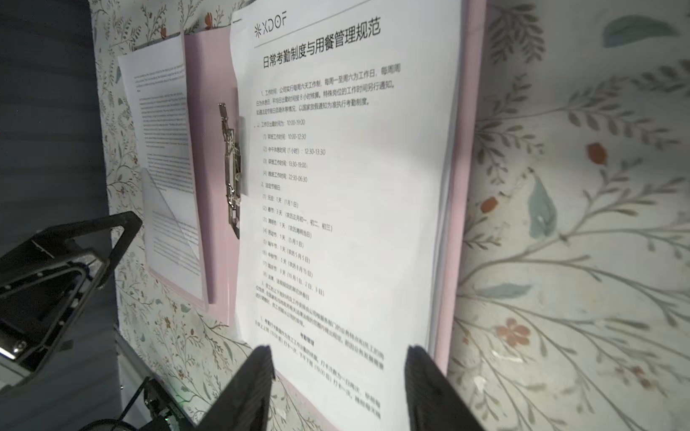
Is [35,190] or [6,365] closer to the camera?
[6,365]

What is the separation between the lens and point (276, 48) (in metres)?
0.217

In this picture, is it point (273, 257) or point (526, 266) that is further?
point (273, 257)

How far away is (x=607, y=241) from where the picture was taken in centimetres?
13.4

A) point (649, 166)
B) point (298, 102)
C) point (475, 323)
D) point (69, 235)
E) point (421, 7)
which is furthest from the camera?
point (69, 235)

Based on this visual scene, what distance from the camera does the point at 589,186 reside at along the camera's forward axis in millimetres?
134

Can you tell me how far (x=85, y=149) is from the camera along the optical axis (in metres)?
0.550

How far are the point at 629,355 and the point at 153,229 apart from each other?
0.530 m

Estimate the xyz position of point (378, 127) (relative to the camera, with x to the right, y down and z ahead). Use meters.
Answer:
(0.020, -0.050, 0.168)

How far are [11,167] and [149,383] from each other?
1.416 ft

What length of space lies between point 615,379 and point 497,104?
13.6cm

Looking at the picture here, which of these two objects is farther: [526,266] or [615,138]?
[526,266]

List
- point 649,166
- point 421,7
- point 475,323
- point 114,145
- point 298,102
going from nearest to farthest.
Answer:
point 649,166 < point 421,7 < point 475,323 < point 298,102 < point 114,145

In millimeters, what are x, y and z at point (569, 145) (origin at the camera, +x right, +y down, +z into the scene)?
(107, -32, 135)

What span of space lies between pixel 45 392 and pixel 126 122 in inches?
21.90

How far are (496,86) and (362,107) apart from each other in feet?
0.241

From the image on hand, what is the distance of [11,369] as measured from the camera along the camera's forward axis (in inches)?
7.01

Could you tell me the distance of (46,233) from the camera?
0.235 m

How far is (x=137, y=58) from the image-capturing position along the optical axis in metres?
0.373

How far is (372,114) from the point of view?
0.556 ft

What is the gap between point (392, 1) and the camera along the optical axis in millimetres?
153

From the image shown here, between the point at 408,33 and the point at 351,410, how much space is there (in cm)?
23.7

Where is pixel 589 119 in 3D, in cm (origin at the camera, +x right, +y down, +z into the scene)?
(11.2, -4.2, 13.0)
